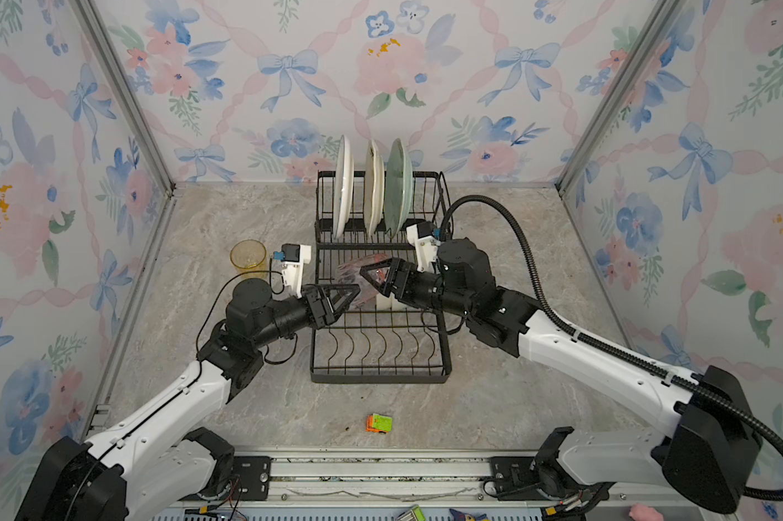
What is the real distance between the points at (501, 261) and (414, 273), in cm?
48.0
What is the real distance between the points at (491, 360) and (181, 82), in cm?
96.8
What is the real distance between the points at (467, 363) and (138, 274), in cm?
84.6
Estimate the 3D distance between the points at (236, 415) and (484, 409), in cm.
50.0
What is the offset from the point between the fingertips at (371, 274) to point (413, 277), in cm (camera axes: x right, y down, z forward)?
6.4, -0.4, -8.2
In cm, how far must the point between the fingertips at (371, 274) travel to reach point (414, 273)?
10.4
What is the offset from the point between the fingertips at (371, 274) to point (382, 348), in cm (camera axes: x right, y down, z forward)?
3.3, 17.8, 13.9
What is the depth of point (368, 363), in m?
0.89
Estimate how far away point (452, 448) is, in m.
0.79
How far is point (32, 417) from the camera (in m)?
0.72
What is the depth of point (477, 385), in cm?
86.8
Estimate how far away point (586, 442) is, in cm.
60.4
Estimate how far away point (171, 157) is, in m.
1.18
